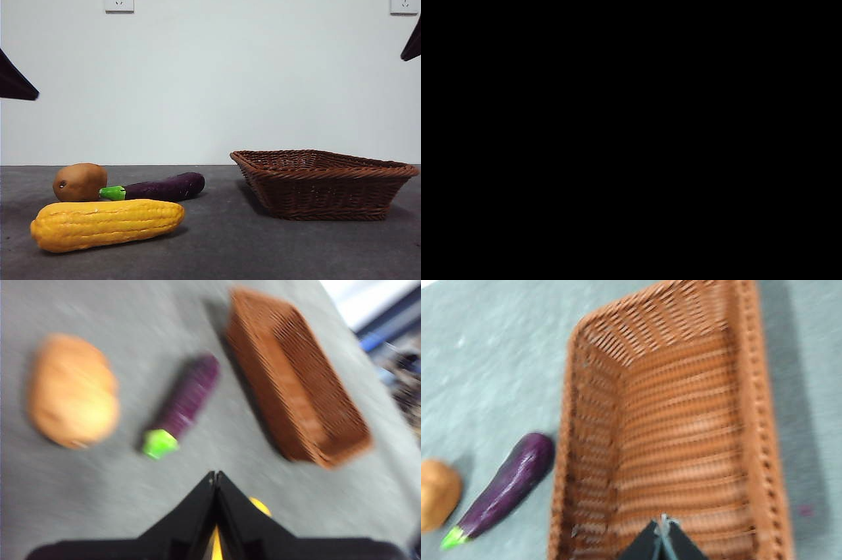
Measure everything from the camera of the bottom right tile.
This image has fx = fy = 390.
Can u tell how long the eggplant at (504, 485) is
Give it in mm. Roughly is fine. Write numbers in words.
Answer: one hundred sixty-six millimetres
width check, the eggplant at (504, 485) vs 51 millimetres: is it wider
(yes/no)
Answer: no
